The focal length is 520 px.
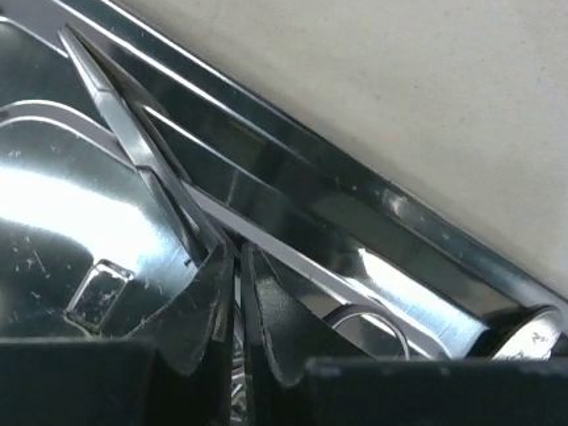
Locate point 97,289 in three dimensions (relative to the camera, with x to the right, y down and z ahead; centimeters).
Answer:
(-5.9, 2.4, 15.9)

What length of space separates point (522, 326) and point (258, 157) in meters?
0.09

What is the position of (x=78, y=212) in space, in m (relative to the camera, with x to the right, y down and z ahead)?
(-0.062, 0.000, 0.151)

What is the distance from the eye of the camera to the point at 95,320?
0.16 meters

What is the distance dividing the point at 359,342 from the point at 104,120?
0.329ft

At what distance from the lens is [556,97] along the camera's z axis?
5.37 inches

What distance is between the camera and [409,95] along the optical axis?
137 mm

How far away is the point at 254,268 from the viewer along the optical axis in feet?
0.38

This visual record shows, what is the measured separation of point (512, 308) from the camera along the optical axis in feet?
0.51

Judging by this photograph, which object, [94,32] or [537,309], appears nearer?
[94,32]

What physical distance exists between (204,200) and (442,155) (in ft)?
0.22

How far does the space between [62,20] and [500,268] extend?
139mm

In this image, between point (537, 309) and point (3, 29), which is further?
point (537, 309)

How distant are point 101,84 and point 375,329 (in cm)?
10.7

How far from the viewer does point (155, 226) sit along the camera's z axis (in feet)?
0.50

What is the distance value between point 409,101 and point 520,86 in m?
0.03

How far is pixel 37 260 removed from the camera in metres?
0.16

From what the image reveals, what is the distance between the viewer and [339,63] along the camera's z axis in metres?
0.14

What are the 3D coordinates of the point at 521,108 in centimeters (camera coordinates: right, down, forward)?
(6.1, -2.7, 13.8)

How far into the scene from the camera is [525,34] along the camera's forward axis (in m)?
0.13
